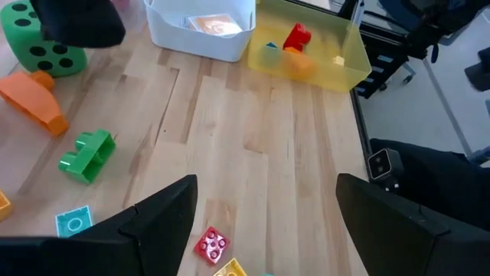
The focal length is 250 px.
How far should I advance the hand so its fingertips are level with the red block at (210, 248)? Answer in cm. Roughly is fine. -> about 14 cm
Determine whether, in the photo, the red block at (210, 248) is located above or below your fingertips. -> below
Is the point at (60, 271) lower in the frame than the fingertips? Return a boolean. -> true
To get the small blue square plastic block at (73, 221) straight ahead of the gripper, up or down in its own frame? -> down
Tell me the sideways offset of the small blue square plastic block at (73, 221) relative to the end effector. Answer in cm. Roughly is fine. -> left by 20 cm
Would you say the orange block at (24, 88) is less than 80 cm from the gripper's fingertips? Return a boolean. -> true
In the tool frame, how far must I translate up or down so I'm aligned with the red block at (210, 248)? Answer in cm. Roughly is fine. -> down by 17 cm
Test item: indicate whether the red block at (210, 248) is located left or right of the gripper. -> left
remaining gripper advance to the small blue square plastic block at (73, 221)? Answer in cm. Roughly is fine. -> about 12 cm
